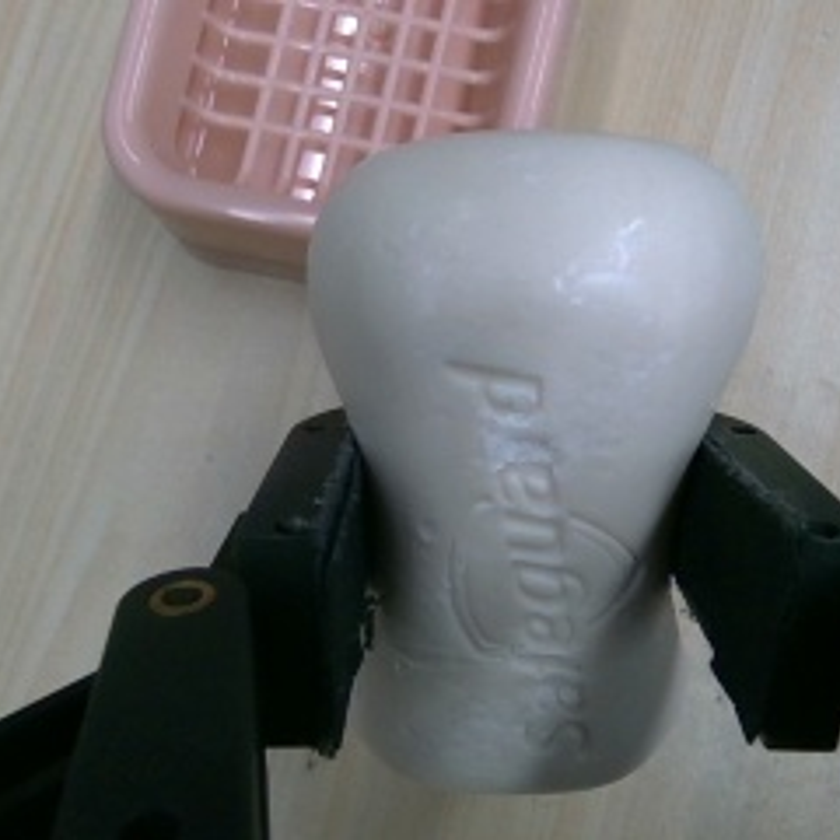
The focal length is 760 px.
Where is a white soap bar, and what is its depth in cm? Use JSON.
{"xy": [533, 281], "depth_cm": 7.3}
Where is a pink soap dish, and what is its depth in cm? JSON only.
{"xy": [267, 89], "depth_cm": 16.6}
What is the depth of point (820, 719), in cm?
7.5
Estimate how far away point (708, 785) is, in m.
0.163
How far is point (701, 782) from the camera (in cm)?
16.3
